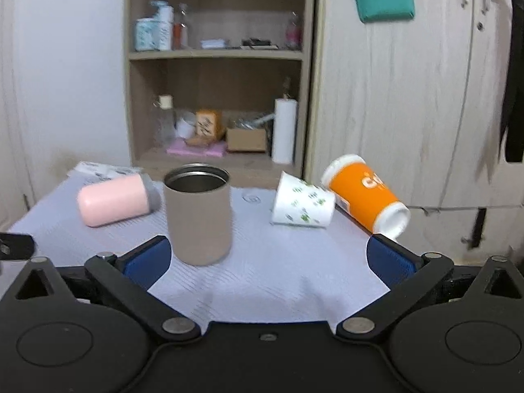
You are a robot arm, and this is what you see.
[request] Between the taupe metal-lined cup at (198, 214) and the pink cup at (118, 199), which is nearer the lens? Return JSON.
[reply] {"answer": "taupe metal-lined cup"}
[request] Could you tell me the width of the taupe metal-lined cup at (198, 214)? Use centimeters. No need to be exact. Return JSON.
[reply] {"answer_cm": 7}
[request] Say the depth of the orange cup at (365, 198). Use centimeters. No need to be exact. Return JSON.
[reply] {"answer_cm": 41}
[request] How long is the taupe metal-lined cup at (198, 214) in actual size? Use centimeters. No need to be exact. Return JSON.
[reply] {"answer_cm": 12}
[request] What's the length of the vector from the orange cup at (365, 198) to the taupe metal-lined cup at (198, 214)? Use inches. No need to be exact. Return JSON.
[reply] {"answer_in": 9}
